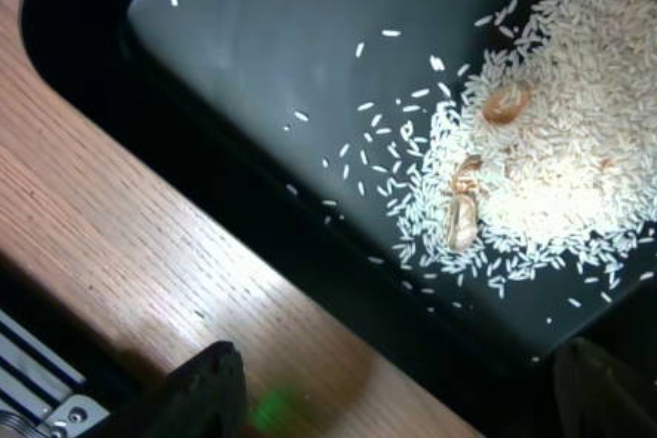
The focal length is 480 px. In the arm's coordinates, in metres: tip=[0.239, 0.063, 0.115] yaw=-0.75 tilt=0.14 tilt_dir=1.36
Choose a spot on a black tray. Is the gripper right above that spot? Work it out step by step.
Black tray: at (192, 76)
Spot straight below the gripper: (414, 181)
Error right in the picture ≈ -0.097 m
Error up in the picture ≈ 0.042 m
Picture right, in the arm's axes = (cos(yaw), sin(yaw)) = (cos(-0.75), sin(-0.75)) = (0.732, -0.682)
Picture up, in the arm's axes = (-sin(yaw), cos(yaw)) = (0.682, 0.732)
Move = error right × picture right + error up × picture up = -0.097 × (0.732, -0.682) + 0.042 × (0.682, 0.732) = (-0.042, 0.097) m
New position = tip + move = (0.239, 0.063) + (-0.042, 0.097) = (0.197, 0.160) m
Length of the move = √((-0.042)² + 0.097²) = 0.106 m
Lined up (within 0.02 m)? 0.106 ≥ 0.02, so no
